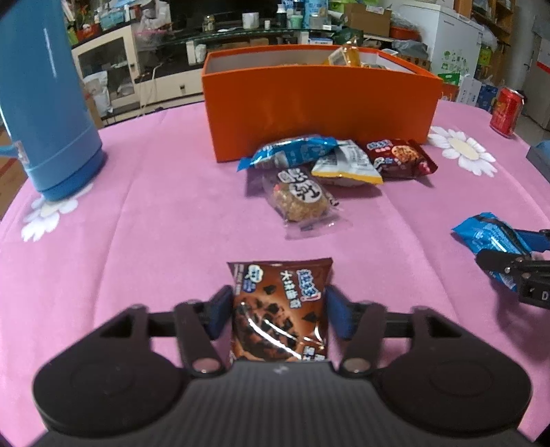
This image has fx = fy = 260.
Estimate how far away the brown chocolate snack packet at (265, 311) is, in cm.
13.8
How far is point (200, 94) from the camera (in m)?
1.299
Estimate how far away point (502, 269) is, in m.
0.143
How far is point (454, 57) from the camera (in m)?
1.268
